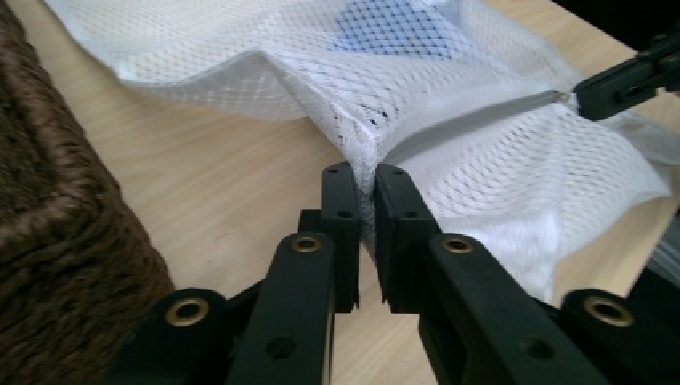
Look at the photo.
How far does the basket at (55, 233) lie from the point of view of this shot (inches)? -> about 2.6 in
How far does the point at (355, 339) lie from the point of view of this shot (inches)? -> about 7.0 in
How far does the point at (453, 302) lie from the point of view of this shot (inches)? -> about 2.4 in
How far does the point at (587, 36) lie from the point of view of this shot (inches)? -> about 15.8 in
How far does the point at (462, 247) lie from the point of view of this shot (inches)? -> about 2.9 in
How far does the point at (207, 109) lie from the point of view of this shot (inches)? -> about 9.5 in
